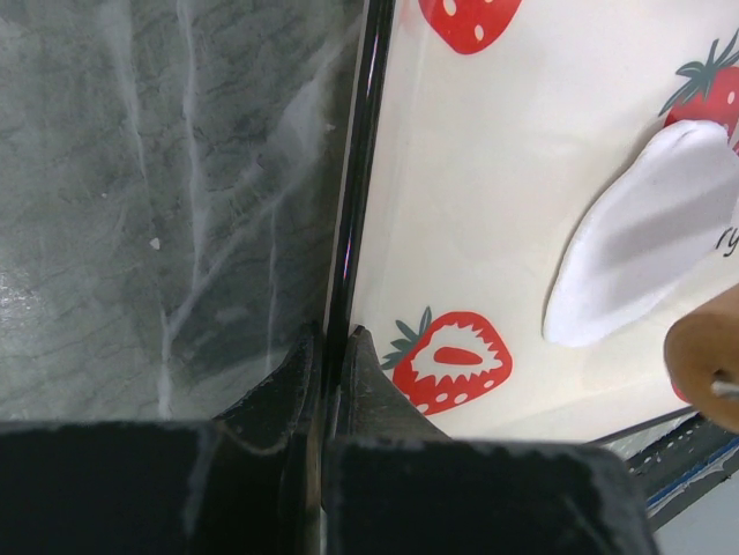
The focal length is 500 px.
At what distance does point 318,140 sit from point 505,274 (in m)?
0.088

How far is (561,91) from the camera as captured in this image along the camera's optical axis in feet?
0.510

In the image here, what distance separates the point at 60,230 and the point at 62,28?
4.1 cm

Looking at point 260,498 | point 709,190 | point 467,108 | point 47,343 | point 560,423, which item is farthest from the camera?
point 560,423

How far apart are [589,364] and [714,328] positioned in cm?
9.7

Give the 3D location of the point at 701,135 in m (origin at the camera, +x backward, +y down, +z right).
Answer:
(-0.187, -0.053, 0.124)

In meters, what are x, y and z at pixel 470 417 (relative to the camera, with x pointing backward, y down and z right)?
(-0.209, 0.059, 0.042)

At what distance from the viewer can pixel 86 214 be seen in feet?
0.360

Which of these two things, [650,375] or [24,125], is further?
[650,375]

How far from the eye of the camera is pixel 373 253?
14.7 centimetres

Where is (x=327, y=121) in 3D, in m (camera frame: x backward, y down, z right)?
(-0.127, -0.040, -0.011)

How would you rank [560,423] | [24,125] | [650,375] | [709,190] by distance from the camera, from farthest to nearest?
[650,375], [560,423], [709,190], [24,125]

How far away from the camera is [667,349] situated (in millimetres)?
160

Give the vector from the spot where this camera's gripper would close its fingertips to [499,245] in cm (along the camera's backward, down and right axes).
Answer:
(-2.3, -2.9, 5.3)

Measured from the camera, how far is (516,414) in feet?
0.743

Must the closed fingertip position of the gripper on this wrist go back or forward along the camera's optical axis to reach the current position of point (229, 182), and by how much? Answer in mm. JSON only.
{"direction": "back", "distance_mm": 27}

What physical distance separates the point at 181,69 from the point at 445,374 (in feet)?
0.441

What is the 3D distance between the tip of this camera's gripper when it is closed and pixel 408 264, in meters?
0.031

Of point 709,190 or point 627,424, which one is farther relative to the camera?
point 627,424

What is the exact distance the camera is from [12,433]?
34 mm

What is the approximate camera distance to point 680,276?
0.764 feet

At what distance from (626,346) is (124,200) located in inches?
9.13

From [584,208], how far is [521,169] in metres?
0.040

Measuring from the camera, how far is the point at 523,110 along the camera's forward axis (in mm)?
151

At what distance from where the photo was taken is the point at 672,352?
0.518 ft

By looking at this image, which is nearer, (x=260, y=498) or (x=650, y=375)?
(x=260, y=498)

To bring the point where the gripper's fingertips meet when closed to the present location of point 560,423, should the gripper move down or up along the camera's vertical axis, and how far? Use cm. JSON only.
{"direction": "down", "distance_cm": 5.5}
